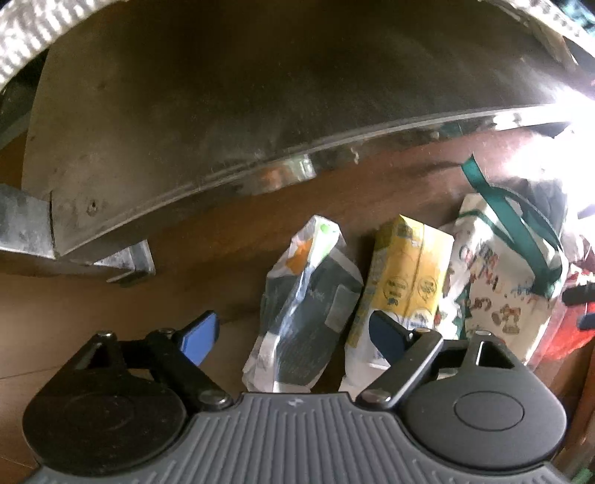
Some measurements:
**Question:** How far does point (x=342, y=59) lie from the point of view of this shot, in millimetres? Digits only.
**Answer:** 116

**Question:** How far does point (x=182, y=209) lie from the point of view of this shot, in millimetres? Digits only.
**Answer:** 118

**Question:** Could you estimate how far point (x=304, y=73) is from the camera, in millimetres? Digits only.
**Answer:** 113

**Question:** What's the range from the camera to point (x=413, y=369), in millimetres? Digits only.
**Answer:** 69

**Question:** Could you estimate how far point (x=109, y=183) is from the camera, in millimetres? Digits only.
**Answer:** 103

